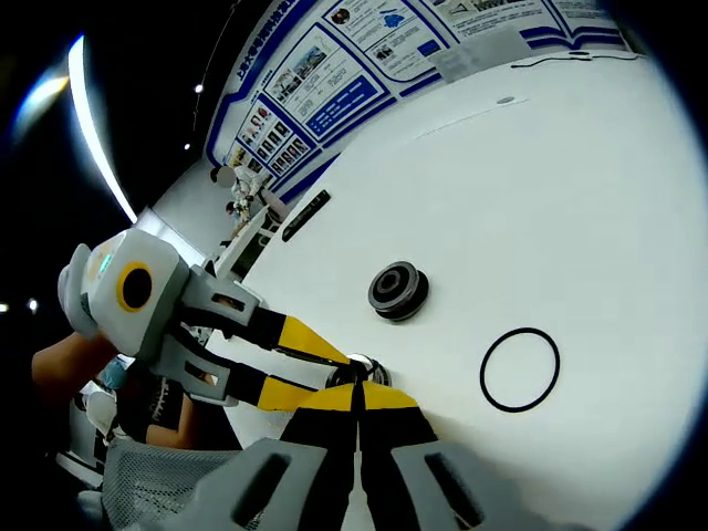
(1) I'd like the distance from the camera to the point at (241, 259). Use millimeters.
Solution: About 2087 millimeters.
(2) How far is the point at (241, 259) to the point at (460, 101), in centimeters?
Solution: About 219.2 centimeters.
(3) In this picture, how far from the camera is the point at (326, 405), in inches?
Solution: About 3.2 inches.
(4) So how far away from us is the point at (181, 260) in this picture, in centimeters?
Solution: About 12.6 centimeters.
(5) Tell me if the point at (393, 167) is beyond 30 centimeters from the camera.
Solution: Yes.
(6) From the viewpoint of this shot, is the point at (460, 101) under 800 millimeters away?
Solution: Yes.
